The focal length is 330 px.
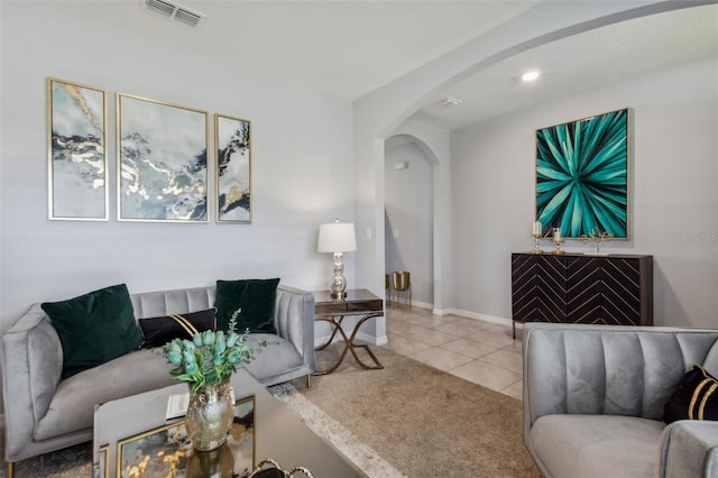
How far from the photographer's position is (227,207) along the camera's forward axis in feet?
9.90

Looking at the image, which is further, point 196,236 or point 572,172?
point 572,172

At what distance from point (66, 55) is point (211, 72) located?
997mm

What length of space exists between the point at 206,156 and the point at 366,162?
1.67m

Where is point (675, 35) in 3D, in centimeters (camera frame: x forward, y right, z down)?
(257, 248, -159)

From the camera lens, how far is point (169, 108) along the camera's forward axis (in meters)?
2.73

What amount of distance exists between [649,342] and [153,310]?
3008 millimetres

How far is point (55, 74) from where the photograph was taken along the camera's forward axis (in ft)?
7.47

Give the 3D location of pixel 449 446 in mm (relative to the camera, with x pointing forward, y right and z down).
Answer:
(1879, 517, 1186)

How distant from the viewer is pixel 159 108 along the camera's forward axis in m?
2.68

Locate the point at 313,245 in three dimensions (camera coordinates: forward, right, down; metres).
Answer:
(3.61, -0.50, 0.07)

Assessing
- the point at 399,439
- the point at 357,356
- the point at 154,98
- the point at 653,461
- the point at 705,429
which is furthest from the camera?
the point at 357,356

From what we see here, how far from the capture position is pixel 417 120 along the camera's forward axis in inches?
179

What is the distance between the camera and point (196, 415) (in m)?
1.17

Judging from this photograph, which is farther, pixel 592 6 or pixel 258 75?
pixel 258 75

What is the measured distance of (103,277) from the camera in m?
2.44

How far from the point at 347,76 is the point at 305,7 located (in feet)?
3.46

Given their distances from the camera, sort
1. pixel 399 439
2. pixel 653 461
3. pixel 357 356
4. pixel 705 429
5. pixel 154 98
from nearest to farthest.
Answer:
1. pixel 705 429
2. pixel 653 461
3. pixel 399 439
4. pixel 154 98
5. pixel 357 356

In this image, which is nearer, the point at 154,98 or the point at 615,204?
the point at 154,98

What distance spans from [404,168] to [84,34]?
4.34 m

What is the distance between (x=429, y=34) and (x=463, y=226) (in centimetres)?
288

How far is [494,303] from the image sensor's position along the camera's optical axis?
452cm

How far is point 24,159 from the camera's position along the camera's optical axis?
2.16m
